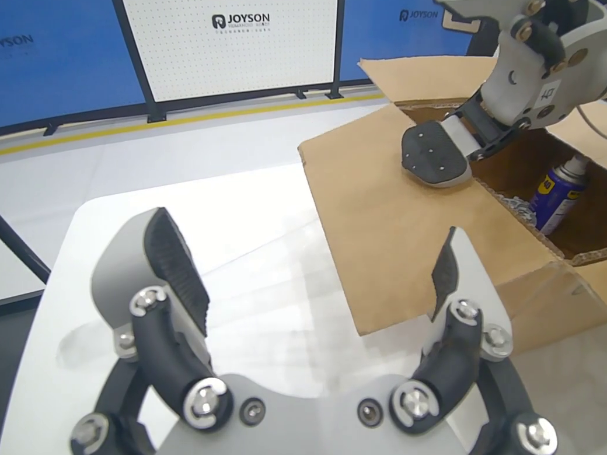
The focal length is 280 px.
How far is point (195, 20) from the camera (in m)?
1.797
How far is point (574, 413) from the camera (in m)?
0.224
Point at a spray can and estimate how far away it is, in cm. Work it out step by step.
Pixel: (560, 192)
Endpoints: (543, 181), (575, 203)
Apparent size = sqrt((575 - 543)**2 + (203 - 181)**2) = 39 px
Real size ~ 4.7 cm
Depth = focal length * real size / apparent size = 280 * 4.7 / 39 = 33.7 cm
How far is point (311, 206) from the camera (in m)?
0.420
